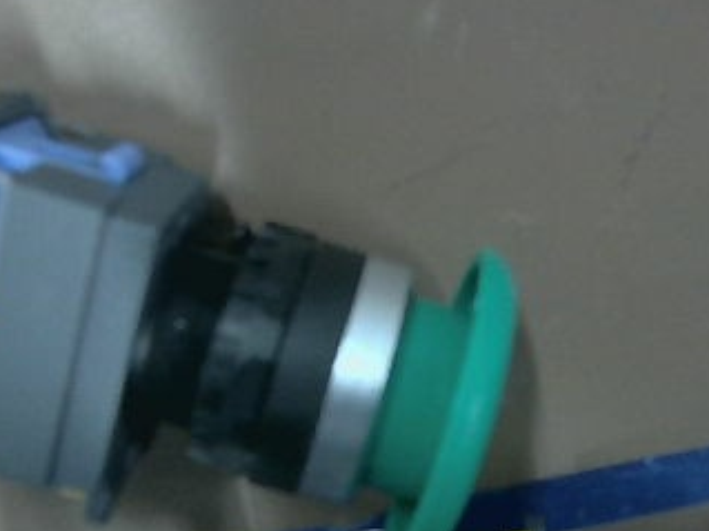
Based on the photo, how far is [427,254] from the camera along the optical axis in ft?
0.454

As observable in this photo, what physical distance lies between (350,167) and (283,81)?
13 millimetres

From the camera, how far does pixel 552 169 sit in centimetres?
13.5

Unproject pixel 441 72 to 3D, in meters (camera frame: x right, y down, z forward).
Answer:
(0.011, -0.024, 0.131)

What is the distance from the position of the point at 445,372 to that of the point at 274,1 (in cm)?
5.0

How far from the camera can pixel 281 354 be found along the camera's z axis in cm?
11.0

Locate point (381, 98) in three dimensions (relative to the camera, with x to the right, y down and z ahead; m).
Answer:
(0.004, -0.021, 0.132)

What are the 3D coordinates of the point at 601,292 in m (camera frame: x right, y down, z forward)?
(0.034, 0.004, 0.140)

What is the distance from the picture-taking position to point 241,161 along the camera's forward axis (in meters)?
0.135

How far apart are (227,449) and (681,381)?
6.7 cm

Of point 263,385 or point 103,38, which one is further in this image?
point 103,38

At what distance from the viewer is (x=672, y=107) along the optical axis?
132 mm

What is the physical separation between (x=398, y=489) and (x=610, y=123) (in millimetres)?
55

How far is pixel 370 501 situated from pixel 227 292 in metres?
0.050

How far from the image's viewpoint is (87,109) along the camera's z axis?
0.134 m

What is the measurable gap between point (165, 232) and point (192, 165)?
3.0 cm

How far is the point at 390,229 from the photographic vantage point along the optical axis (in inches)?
5.41

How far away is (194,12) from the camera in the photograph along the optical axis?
13.0 cm

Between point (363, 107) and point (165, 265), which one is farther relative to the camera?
point (363, 107)

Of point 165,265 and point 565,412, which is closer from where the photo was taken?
point 165,265

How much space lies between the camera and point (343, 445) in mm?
113
